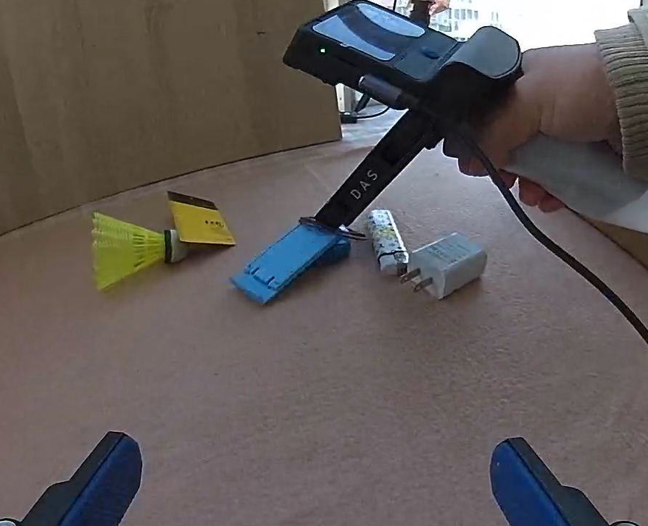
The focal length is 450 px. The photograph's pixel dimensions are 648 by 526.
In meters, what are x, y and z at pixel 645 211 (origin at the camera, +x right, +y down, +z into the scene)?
(0.177, -0.033, 0.199)

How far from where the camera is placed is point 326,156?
50.6cm

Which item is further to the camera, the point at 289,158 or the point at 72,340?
the point at 289,158

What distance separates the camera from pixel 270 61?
0.49 m

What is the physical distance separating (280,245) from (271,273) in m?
0.03

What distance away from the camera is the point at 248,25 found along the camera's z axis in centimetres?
46.6

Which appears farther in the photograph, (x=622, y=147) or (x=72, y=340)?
(x=72, y=340)

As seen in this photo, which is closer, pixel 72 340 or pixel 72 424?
pixel 72 424

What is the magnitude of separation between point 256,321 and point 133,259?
117mm

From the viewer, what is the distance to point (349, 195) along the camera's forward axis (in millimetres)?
269

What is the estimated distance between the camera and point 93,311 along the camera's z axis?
30.6 centimetres

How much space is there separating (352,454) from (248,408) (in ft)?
0.21

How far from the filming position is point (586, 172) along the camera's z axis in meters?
0.21

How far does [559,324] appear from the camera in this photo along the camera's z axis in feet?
0.87

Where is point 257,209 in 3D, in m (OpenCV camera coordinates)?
(-0.062, -0.051, 0.413)

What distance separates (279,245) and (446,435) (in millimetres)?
177

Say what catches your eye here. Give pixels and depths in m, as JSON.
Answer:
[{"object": "wooden board", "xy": [111, 46], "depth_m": 0.419}]

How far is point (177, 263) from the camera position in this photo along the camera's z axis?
34.8cm
